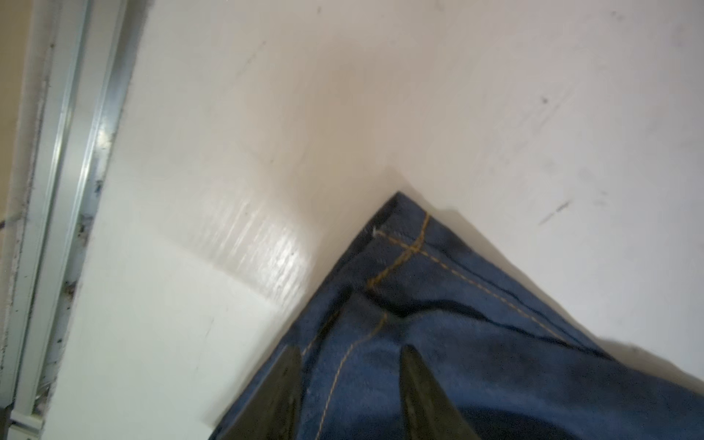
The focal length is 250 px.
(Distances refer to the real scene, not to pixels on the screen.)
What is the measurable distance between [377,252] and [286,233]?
0.117ft

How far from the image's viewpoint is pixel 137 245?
0.320ft

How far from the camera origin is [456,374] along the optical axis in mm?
106

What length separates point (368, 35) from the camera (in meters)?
0.073

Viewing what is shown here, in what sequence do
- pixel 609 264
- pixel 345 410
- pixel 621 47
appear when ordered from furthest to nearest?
pixel 345 410 > pixel 609 264 > pixel 621 47

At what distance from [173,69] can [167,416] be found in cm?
15.7

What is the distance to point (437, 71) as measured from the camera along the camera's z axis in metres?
0.076

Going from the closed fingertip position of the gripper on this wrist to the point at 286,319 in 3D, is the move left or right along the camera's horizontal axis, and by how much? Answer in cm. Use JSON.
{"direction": "left", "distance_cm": 2.8}

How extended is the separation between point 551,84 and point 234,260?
0.124 metres

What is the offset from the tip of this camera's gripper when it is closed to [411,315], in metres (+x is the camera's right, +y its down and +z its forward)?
(0.026, -0.014, 0.006)

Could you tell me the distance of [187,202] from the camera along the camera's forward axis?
9.1 cm

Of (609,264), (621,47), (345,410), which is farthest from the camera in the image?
(345,410)

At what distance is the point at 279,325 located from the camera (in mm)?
109

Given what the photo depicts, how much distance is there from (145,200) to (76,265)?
8.1 centimetres

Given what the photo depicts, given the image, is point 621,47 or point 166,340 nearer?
point 621,47

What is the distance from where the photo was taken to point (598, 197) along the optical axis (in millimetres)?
87

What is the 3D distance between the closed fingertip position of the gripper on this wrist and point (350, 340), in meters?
0.009

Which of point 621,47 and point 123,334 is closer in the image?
point 621,47

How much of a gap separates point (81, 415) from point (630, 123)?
271 mm

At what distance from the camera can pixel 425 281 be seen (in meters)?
0.097

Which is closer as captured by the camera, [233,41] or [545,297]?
[233,41]

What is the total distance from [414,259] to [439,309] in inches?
0.95

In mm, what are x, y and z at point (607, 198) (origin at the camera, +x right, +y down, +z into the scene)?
(91, -7, 87)

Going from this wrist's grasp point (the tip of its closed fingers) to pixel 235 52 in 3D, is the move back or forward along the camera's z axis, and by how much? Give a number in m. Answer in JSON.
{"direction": "back", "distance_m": 0.019}

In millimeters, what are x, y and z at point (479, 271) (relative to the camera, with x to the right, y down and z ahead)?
(50, 19, 96)

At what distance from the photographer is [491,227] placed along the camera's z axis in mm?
92

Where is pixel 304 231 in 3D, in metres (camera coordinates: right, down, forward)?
(-0.018, 0.005, 0.094)
